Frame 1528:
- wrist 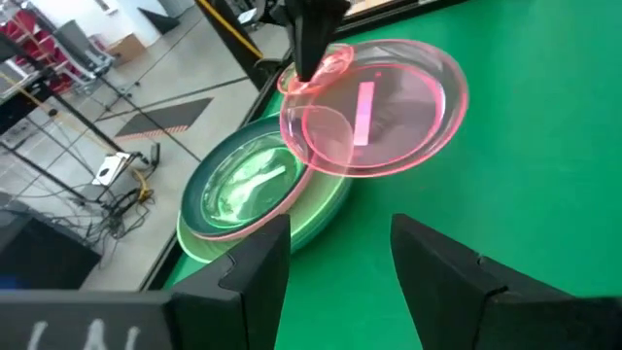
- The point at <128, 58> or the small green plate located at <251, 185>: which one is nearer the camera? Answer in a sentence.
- Pretty sure it's the small green plate located at <251, 185>.
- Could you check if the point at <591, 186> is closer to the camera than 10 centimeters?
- No.
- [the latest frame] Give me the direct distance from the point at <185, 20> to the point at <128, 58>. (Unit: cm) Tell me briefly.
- Straight line: 123 centimeters.
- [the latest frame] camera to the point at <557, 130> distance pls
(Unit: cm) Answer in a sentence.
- That's 30 centimeters.
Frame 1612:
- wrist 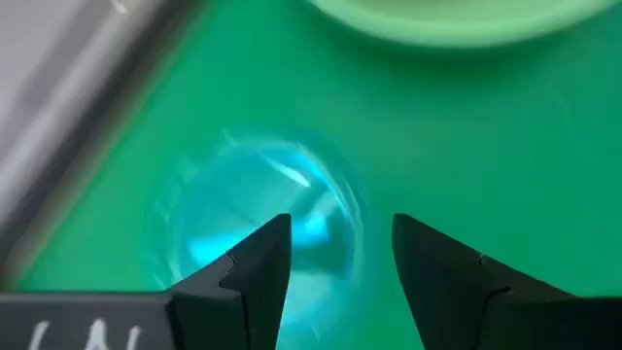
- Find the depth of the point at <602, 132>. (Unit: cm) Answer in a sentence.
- The camera is 19 centimeters from the point at <602, 132>.
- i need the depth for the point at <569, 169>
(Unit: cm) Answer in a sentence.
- The camera is 19 centimeters from the point at <569, 169>.
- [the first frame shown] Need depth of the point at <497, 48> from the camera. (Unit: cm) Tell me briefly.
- Roughly 42 centimeters from the viewpoint.
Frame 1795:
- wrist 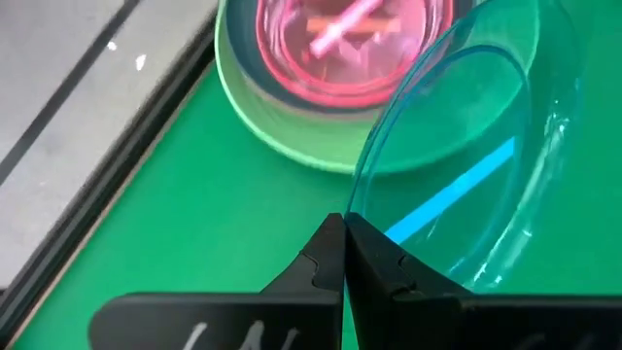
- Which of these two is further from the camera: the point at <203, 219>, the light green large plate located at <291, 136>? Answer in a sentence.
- My answer is the point at <203, 219>.
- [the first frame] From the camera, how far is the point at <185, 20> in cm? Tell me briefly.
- Close to 579 centimeters.
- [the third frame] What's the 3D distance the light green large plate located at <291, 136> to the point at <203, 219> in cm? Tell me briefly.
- Approximately 11 centimeters.
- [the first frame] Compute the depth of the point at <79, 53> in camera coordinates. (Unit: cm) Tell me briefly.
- Roughly 436 centimeters from the viewpoint.
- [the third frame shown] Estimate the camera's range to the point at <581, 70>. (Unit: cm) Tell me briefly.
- 26 centimeters or so.
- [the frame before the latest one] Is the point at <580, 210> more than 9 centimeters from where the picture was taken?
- Yes.
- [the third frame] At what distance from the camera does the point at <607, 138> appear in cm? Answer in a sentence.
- Its depth is about 25 centimeters.
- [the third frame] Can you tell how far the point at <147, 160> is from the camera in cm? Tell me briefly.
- Depth: 30 centimeters.
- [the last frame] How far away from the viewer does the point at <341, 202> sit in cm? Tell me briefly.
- Close to 27 centimeters.
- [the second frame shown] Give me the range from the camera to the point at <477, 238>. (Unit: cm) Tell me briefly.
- 19 centimeters.
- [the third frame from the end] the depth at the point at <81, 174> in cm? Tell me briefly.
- Maybe 303 centimeters.
